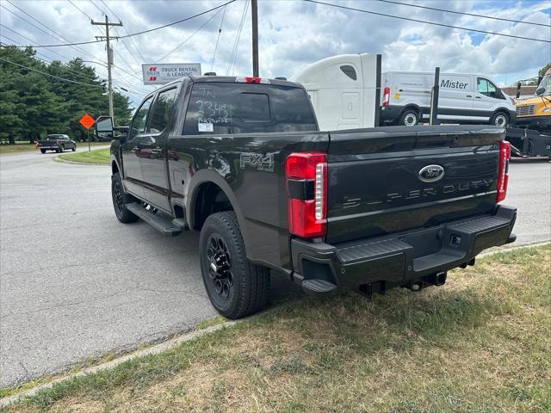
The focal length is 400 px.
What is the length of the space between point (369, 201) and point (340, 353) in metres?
1.04

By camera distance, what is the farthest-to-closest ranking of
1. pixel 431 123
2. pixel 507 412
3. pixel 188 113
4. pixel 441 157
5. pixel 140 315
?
1. pixel 431 123
2. pixel 188 113
3. pixel 140 315
4. pixel 441 157
5. pixel 507 412

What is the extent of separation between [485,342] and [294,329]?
1.31 meters

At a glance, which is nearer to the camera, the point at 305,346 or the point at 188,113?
the point at 305,346

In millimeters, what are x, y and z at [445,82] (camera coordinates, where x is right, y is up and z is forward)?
(6677, 4886, 15773)

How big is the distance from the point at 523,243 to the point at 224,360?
4.29 m

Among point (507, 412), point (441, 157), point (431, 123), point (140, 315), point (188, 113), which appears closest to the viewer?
point (507, 412)

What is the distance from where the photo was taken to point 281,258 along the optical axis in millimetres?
2510

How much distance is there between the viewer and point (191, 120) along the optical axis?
416cm

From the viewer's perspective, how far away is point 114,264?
481 cm

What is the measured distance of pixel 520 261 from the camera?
420 centimetres

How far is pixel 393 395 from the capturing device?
7.37 ft

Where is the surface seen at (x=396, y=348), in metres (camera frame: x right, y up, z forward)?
(0.81, -0.95, 2.70)

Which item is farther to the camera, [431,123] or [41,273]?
[431,123]

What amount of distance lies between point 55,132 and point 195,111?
56.5m

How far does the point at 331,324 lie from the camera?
3.05 meters

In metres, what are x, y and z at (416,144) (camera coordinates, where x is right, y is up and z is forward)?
(0.90, 0.40, 2.57)

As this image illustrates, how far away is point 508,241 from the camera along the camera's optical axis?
3.18 metres

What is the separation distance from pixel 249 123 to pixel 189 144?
1.07m

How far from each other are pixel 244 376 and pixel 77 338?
4.86ft

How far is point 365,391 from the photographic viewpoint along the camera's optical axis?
229 centimetres

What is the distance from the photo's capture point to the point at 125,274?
4484 millimetres
